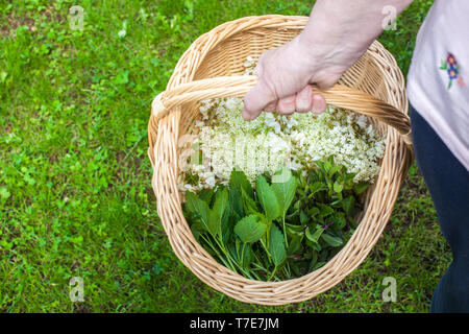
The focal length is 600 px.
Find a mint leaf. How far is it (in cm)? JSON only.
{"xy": [285, 191], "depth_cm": 90.7}
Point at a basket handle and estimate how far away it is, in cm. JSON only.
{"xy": [249, 81], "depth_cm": 80.4}
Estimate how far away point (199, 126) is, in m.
1.059
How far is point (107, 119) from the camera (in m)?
1.241
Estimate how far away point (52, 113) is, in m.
1.244
